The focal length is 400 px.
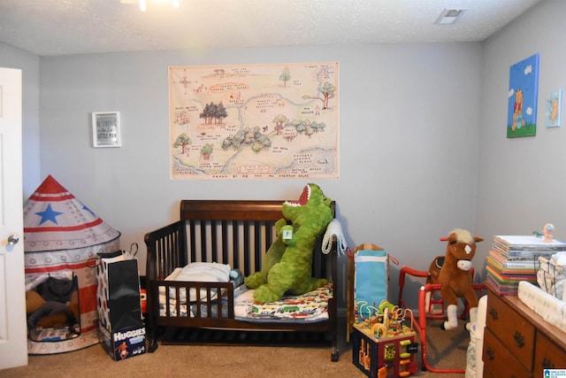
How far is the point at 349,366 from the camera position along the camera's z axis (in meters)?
2.41

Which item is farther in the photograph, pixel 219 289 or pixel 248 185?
pixel 248 185

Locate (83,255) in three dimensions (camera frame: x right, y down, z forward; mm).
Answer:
(-1340, 446, 2684)

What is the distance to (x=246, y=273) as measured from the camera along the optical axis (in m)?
3.18

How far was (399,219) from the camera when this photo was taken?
10.2 ft

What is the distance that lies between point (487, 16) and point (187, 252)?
267 cm

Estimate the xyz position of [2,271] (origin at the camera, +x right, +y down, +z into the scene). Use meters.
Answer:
(-1.66, 0.49, 2.37)

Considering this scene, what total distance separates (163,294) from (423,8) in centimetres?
240

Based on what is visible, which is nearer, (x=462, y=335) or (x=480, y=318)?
(x=480, y=318)

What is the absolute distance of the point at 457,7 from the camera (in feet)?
7.60

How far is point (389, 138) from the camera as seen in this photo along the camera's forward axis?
3072 mm

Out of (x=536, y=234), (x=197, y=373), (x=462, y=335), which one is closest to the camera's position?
(x=536, y=234)

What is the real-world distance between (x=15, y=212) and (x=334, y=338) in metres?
2.07

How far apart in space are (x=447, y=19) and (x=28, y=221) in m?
3.02

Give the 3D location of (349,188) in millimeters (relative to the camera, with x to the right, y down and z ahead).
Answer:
(521, -7, 3115)

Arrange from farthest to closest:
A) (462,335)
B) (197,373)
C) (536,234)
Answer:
(462,335)
(197,373)
(536,234)

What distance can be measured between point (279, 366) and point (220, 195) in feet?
4.55

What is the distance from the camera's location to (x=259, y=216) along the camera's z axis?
10.1ft

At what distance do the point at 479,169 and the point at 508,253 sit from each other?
143 centimetres

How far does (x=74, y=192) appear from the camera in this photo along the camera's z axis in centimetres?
334

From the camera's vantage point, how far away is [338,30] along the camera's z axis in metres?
2.72

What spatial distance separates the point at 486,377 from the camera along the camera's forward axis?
72.9 inches

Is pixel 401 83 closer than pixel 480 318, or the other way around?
pixel 480 318
